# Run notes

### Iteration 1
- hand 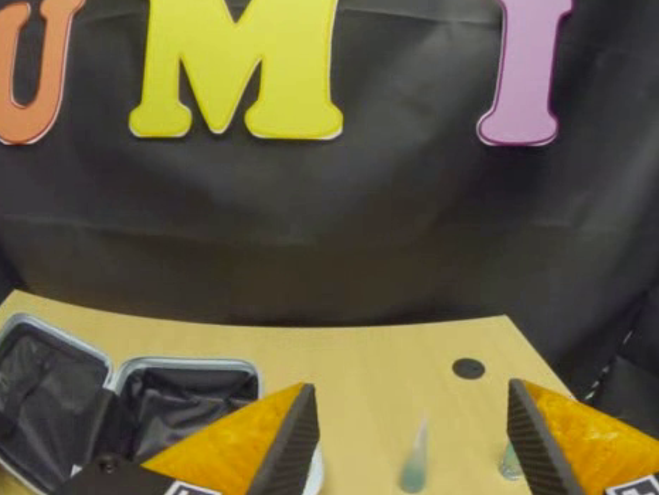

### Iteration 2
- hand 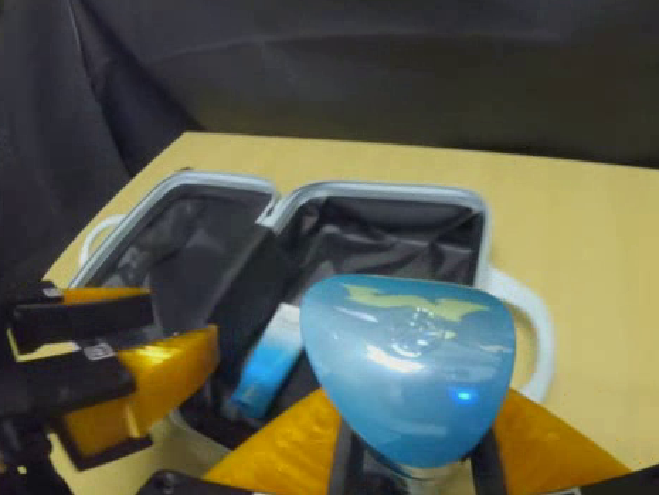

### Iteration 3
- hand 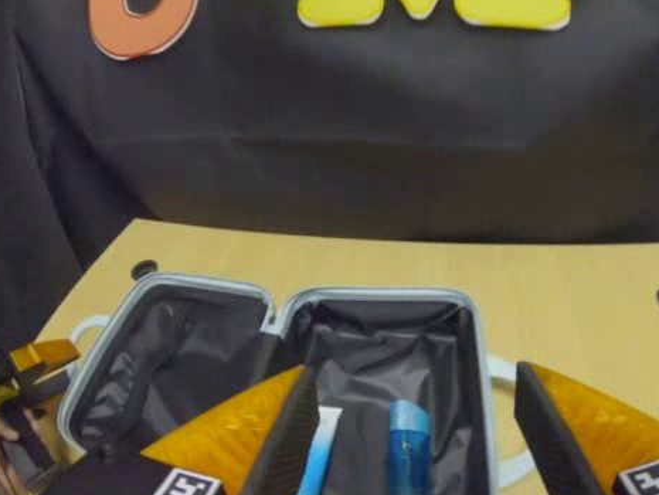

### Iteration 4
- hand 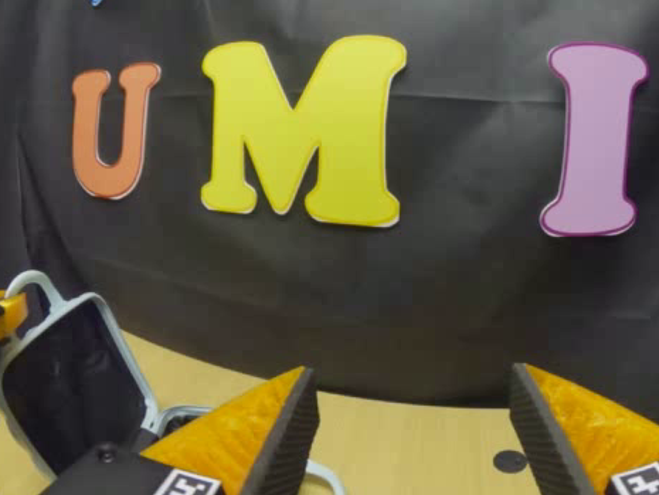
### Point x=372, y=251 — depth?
~71.9 cm

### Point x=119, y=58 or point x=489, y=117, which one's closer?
point x=489, y=117

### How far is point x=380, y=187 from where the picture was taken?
~68.4 cm

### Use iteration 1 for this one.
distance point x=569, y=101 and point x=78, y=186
~86.4 cm

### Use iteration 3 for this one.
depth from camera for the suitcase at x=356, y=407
~46.8 cm

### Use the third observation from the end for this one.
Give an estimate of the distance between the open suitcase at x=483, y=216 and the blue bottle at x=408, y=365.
~37.7 cm

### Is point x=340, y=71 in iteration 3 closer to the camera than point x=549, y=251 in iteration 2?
no

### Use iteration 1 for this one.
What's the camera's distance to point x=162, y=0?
~59.0 cm

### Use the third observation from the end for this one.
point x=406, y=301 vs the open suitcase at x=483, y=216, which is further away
the open suitcase at x=483, y=216

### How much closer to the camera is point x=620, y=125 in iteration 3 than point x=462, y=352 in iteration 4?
18.4 cm

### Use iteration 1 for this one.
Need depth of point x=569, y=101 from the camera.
~68.8 cm

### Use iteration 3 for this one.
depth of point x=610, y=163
~58.9 cm

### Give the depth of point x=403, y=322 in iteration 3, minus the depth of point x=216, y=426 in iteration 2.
19.7 cm

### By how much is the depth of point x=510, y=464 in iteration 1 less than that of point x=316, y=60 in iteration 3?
8.5 cm

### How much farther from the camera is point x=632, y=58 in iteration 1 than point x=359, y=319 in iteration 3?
11.2 cm

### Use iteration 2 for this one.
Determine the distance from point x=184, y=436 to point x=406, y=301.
~36.0 cm

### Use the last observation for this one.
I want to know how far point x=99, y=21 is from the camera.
~79.1 cm

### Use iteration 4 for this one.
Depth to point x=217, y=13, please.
~69.8 cm

